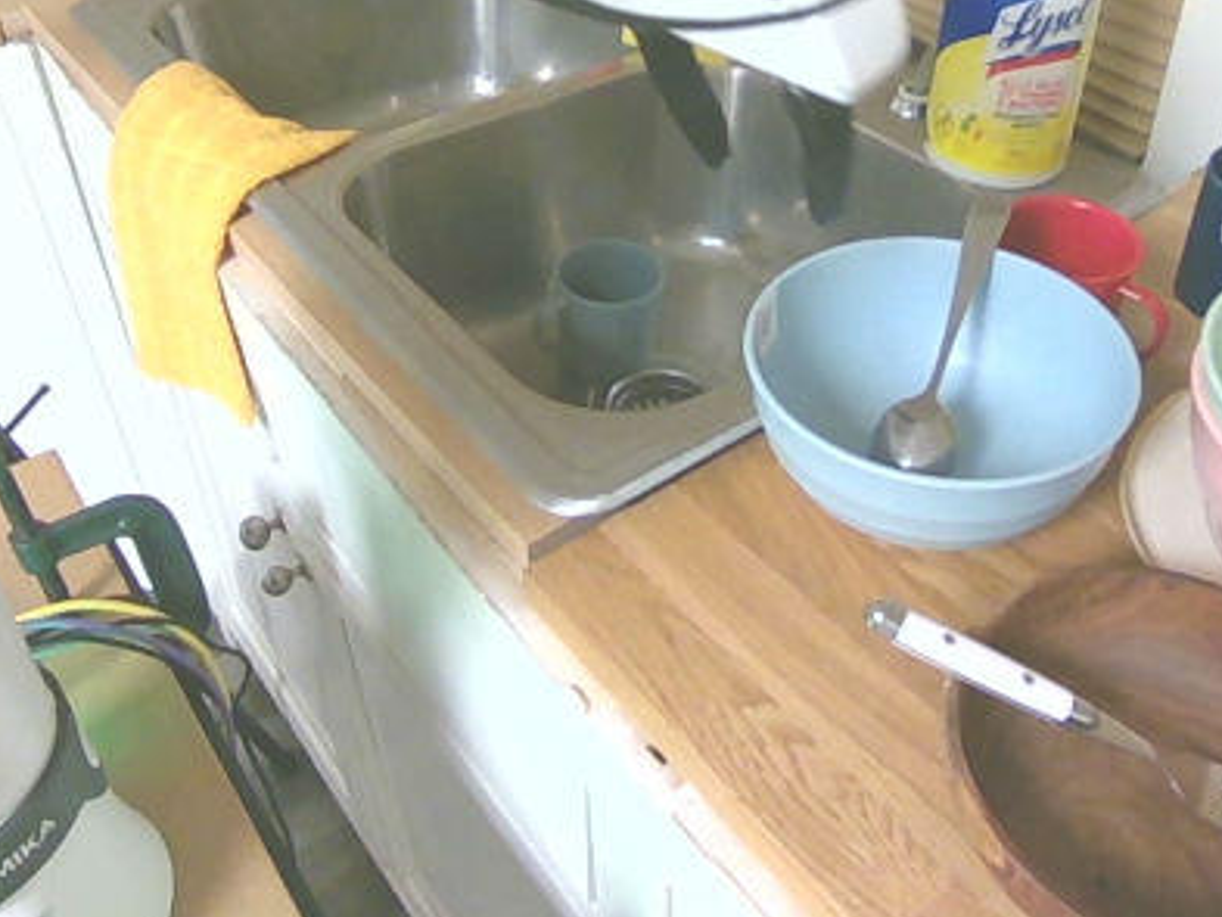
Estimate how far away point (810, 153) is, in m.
0.536
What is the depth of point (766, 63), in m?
0.504
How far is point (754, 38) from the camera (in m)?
0.500
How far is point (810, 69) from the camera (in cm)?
48.2
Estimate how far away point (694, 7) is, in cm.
52.2
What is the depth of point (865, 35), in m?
0.452
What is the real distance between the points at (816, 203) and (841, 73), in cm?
10.4
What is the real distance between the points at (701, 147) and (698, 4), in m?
0.111
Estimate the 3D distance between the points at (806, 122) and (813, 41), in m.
0.059
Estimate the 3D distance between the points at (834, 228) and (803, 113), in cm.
7.0
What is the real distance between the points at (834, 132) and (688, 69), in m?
0.099
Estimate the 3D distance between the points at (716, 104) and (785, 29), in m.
0.136
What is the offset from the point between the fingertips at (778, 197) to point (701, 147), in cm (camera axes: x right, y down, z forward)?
-3.8, -2.6, 0.9
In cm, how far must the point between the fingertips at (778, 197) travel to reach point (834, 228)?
5.0
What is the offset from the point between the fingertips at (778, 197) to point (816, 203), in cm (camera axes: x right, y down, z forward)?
1.2, 0.7, -5.0
